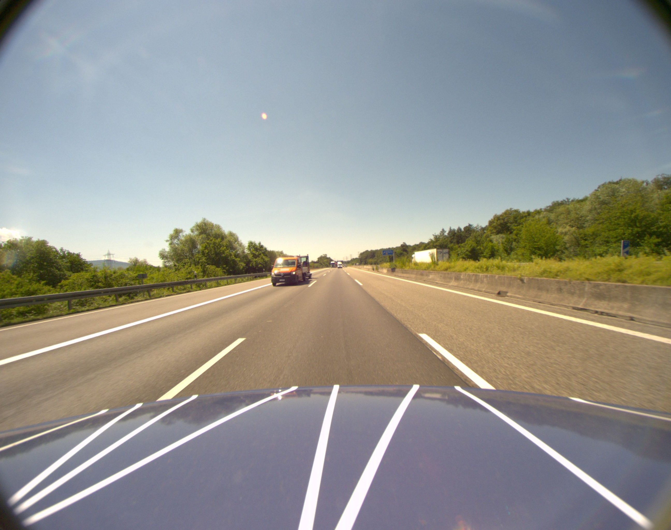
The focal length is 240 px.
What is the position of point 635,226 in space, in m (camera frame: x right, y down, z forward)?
(30.64, -4.23, 24.18)

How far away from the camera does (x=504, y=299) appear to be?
9436mm

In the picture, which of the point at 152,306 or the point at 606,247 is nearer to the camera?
the point at 152,306

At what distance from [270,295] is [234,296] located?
2140mm

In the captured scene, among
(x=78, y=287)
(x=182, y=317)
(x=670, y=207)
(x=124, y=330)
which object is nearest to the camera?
(x=124, y=330)

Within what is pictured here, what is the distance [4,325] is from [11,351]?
640 centimetres

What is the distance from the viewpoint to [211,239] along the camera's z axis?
37.3 meters

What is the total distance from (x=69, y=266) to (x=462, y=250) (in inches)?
3543

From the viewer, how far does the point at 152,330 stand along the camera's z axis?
21.6 feet

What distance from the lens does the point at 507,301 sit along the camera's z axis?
29.8ft

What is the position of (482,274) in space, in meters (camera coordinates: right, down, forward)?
(7.81, 0.39, 12.64)

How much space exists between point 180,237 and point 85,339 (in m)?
44.0

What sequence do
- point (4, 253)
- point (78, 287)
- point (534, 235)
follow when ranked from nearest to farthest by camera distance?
1. point (78, 287)
2. point (534, 235)
3. point (4, 253)

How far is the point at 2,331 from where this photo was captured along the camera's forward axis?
282 inches

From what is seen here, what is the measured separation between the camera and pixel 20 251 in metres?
42.3

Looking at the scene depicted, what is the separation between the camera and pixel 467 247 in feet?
173

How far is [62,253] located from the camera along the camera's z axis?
54.6m

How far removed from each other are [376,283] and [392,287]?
143 inches

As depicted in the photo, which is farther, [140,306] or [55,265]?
[55,265]

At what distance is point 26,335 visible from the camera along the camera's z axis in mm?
6595

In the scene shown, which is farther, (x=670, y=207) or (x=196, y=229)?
(x=196, y=229)

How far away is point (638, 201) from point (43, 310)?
4643cm

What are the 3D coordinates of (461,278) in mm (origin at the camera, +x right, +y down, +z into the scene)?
(7114, 608, 13487)
